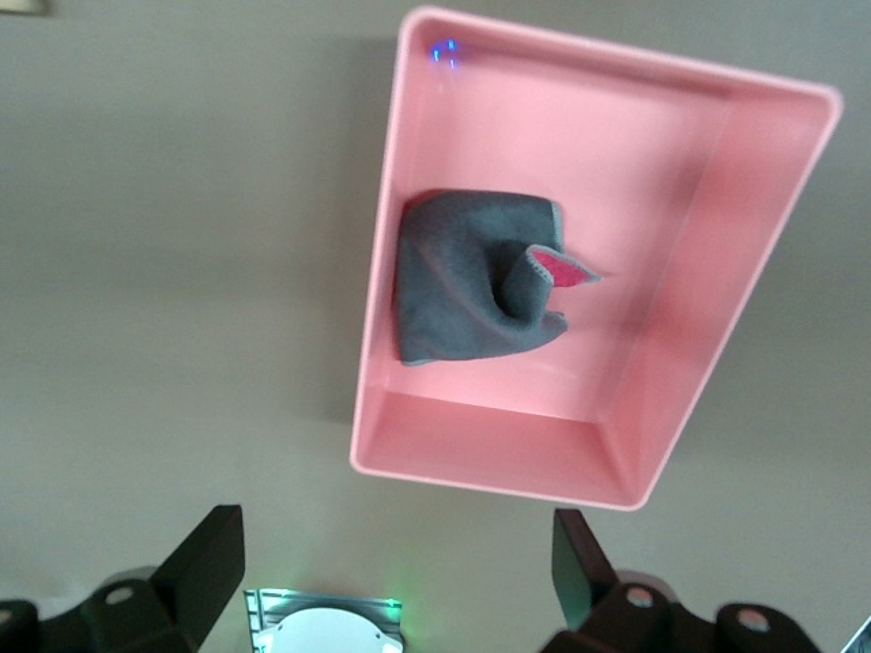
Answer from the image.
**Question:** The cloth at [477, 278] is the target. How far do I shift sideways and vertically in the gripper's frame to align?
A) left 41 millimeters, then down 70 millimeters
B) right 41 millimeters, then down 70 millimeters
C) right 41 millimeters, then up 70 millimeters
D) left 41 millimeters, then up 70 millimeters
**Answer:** C)

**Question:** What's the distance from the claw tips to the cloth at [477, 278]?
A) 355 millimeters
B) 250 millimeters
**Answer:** B)

